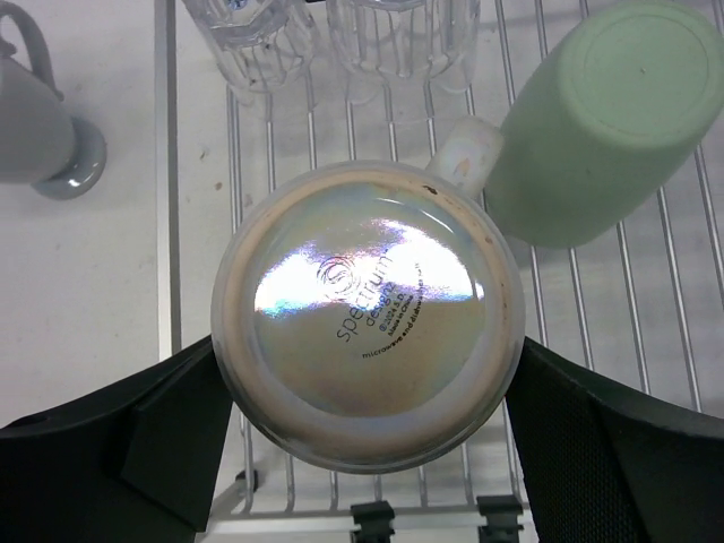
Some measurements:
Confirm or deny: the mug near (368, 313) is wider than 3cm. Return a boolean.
True
